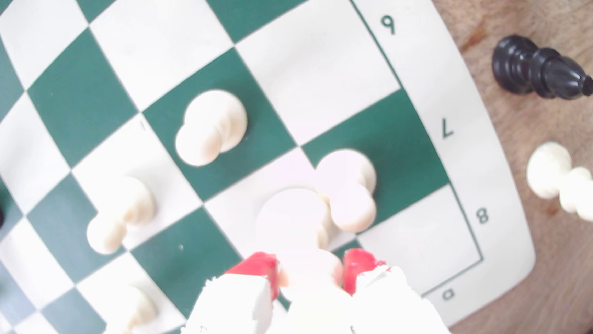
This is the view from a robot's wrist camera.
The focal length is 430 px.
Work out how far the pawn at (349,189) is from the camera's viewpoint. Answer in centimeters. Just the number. 11.4
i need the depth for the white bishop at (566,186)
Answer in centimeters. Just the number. 11.4
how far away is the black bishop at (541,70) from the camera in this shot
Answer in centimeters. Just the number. 10.1
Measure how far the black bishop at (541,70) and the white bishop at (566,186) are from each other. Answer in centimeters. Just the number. 4.2
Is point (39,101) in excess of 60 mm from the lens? yes
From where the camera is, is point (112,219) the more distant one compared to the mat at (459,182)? no
